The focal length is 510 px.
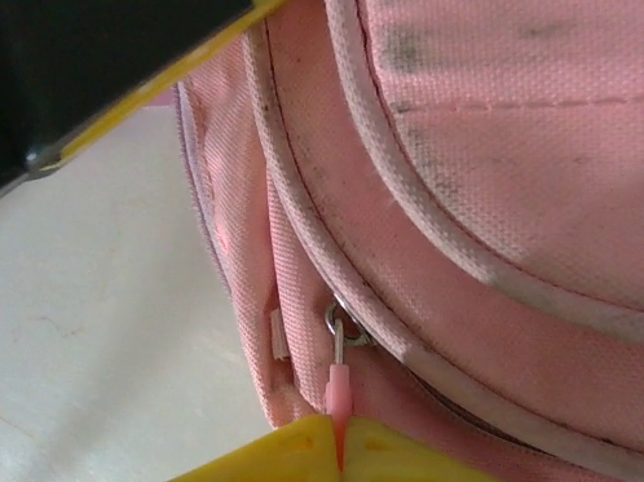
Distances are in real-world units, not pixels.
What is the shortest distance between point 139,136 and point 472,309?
6.01 inches

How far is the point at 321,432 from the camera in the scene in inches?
3.25

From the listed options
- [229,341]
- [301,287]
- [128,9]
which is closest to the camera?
[128,9]

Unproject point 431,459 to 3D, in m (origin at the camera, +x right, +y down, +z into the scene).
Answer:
(0.016, 0.032, 0.073)

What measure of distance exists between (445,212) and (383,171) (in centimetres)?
1.4

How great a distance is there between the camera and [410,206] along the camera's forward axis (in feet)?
0.31

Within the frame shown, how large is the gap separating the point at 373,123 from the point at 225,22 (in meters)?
0.03

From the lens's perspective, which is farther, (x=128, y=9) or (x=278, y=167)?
(x=278, y=167)

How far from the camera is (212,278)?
0.624ft

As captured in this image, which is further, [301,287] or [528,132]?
[301,287]

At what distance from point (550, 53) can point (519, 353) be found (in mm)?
55

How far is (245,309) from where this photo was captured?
123 mm

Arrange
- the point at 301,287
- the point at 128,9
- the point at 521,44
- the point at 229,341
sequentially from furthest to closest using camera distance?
the point at 229,341 > the point at 301,287 > the point at 521,44 > the point at 128,9

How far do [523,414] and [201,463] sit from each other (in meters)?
0.14

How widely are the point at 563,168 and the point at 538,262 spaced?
1.7 centimetres

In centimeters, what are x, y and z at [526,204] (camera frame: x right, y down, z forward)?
(3.6, -0.6, 8.9)

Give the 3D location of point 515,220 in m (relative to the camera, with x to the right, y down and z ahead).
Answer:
(0.034, -0.004, 0.090)

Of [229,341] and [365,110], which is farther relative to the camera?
[229,341]

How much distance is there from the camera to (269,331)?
0.412 ft

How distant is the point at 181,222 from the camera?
0.19 m

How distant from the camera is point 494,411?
0.318ft

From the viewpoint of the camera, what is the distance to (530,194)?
0.09 metres

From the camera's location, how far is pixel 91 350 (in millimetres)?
206
